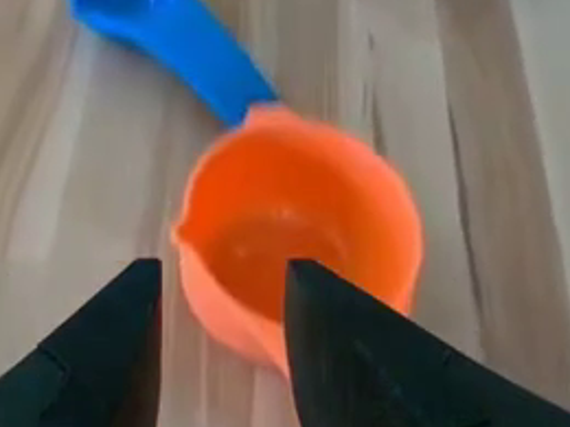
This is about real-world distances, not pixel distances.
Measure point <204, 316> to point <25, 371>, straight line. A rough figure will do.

205 millimetres.

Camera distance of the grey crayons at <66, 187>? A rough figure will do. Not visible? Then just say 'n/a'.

n/a

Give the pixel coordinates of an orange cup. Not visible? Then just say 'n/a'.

<305, 239>

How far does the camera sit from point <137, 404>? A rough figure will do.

75 millimetres.

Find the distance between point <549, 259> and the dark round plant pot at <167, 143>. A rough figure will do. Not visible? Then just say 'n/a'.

n/a

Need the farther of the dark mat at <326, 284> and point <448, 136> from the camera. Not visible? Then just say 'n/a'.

n/a

